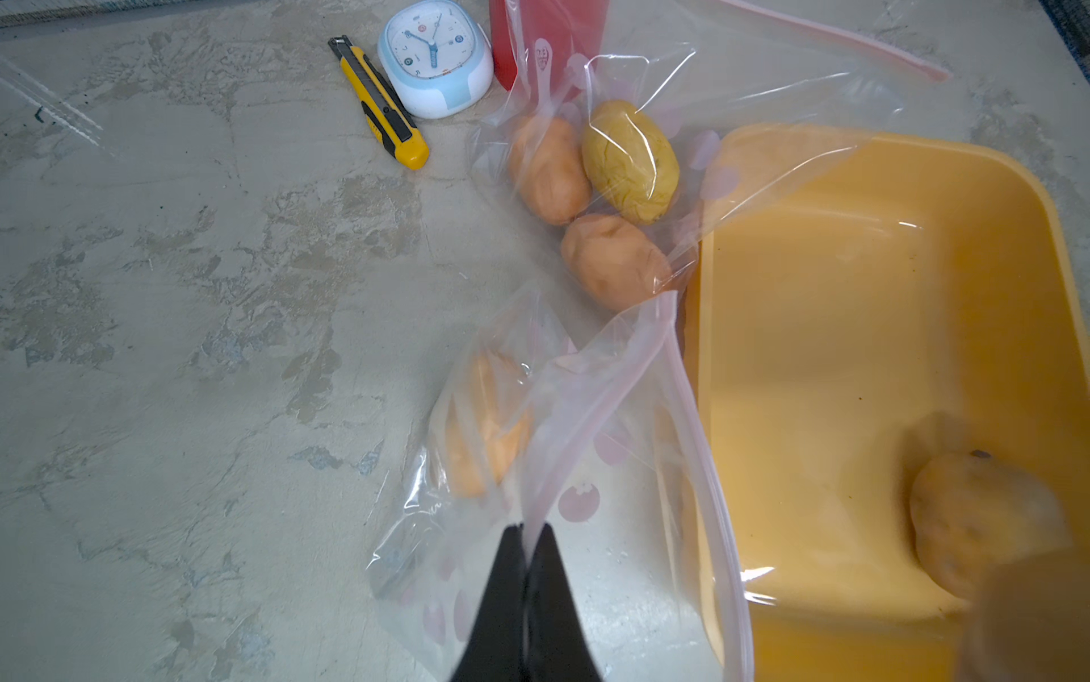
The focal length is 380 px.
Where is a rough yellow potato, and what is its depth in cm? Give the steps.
Location: (630, 162)
Opposite edges: (589, 121), (670, 201)
Span in the image = sqrt((670 - 589)**2 + (201 - 121)**2) = 114 px
Physical span ~ 8.1 cm
Depth = focal length * physical span / span in the image = 380 * 8.1 / 114 = 27.0 cm
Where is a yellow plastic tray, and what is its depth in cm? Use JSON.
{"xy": [887, 337], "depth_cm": 32.2}
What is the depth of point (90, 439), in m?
0.301
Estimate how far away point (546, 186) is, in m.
0.299
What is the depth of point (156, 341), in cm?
32.0
